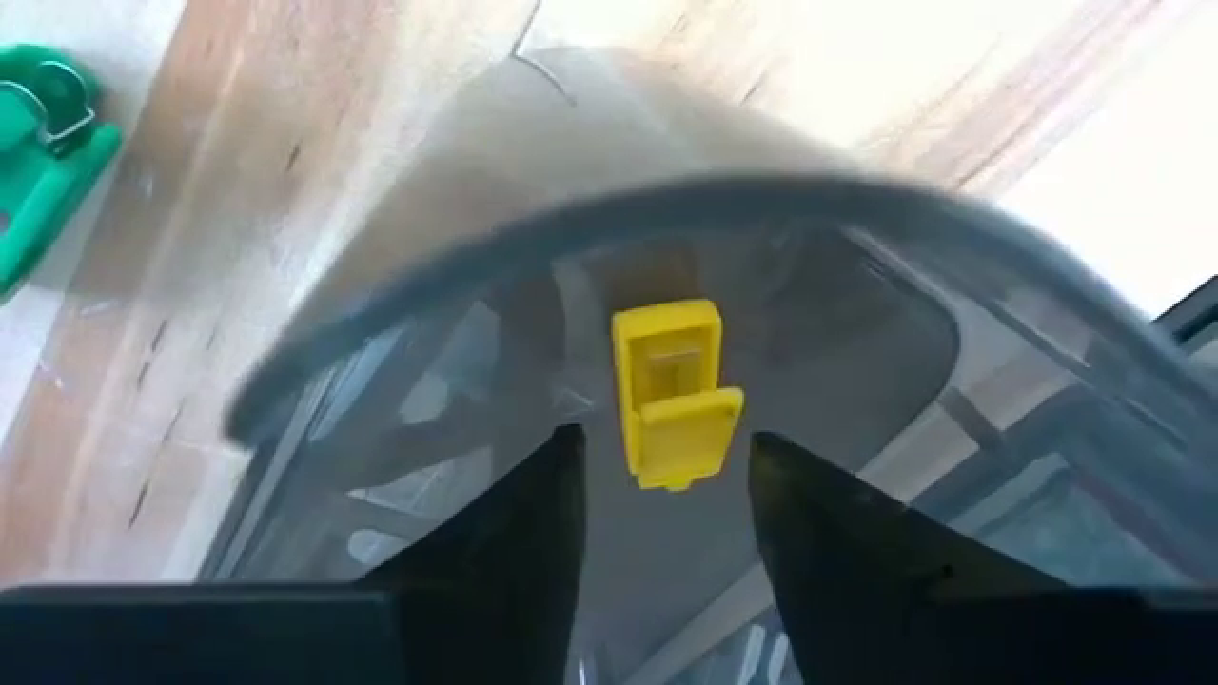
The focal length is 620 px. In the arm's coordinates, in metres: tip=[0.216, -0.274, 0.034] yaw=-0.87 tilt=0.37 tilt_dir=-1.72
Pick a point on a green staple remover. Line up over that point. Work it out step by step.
Green staple remover: pixel (39, 141)
Going straight down, the gripper lands at: (663, 438)
Error right in the picture: about -0.085 m
Error up in the picture: about 0.054 m
Picture right, in the arm's axes = (cos(yaw), sin(yaw)) = (cos(-0.87), sin(-0.87)) = (0.645, -0.764)
Picture up, in the arm's axes = (-sin(yaw), cos(yaw)) = (0.764, 0.645)
Move = error right * picture right + error up * picture up = -0.085 * (0.645, -0.764) + 0.054 * (0.764, 0.645) = (-0.014, 0.100) m
Target = tip + move = (0.216, -0.274) + (-0.014, 0.100) = (0.202, -0.174) m
Length of the move = sqrt((-0.014)^2 + 0.100^2) = 0.101 m
Lined up to begin with (within 0.02 m)? 0.101 >= 0.02, so no
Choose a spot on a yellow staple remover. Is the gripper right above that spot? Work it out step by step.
Yellow staple remover: pixel (665, 389)
Going straight down, the gripper lands at: (663, 438)
Error right in the picture: about 0.001 m
Error up in the picture: about 0.008 m
Picture right, in the arm's axes = (cos(yaw), sin(yaw)) = (cos(-0.87), sin(-0.87)) = (0.645, -0.764)
Picture up, in the arm's axes = (-sin(yaw), cos(yaw)) = (0.764, 0.645)
Move = error right * picture right + error up * picture up = 0.001 * (0.645, -0.764) + 0.008 * (0.764, 0.645) = (0.007, 0.004) m
Target = tip + move = (0.216, -0.274) + (0.007, 0.004) = (0.223, -0.270) m
Length of the move = sqrt(0.007^2 + 0.004^2) = 0.008 m
Lined up (within 0.02 m)? 0.008 < 0.02, so yes
